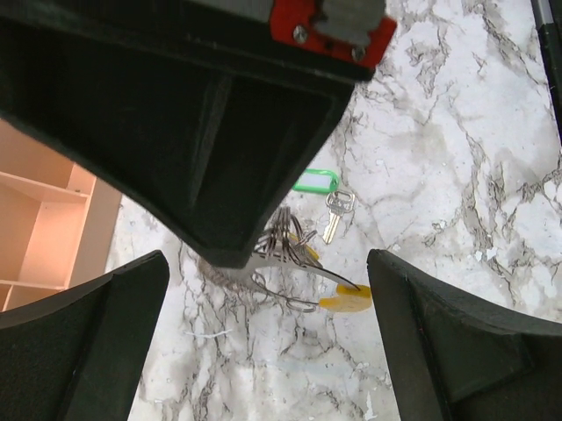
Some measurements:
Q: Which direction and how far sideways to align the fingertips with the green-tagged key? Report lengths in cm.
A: right 4.4
